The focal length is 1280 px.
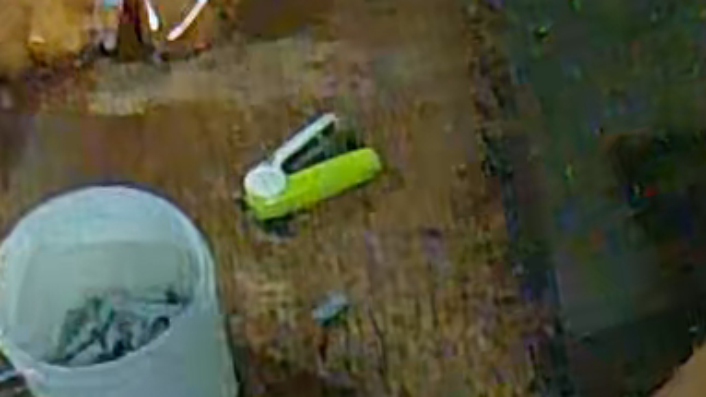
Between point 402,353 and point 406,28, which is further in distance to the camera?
point 406,28

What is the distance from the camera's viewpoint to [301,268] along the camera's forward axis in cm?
79.4

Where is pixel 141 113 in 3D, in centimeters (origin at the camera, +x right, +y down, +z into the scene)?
(-14.6, -5.8, 89.0)

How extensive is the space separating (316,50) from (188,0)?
99mm

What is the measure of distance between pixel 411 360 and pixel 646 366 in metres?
0.136

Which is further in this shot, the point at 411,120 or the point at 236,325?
the point at 411,120

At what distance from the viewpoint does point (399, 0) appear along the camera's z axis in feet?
3.042

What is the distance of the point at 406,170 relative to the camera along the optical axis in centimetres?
83.0

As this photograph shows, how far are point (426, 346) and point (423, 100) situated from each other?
0.605 feet

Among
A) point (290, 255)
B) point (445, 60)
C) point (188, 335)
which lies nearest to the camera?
point (188, 335)

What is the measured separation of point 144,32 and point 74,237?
255mm

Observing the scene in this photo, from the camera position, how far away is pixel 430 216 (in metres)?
0.816

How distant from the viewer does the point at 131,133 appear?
884 mm

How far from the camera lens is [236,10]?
0.917 meters

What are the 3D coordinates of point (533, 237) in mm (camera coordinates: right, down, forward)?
(114, 24, 806)

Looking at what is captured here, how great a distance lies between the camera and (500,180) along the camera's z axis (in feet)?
2.691

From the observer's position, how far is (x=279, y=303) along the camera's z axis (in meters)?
0.781

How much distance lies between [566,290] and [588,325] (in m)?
0.029

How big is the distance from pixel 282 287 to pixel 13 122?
229 millimetres

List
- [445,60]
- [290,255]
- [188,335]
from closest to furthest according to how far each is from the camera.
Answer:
[188,335] < [290,255] < [445,60]

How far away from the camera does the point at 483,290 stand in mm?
788

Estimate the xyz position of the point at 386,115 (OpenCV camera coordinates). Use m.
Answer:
(0.022, -0.056, 0.860)
